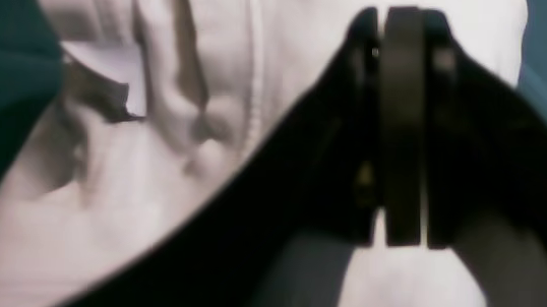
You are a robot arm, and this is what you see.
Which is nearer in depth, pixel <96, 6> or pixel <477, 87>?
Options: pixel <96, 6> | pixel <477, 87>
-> pixel <477, 87>
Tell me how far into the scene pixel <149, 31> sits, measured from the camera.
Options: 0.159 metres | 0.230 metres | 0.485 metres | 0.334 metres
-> 0.230 metres
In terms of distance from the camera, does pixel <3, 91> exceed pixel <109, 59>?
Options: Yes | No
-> Yes
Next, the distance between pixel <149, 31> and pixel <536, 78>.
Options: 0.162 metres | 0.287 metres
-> 0.162 metres
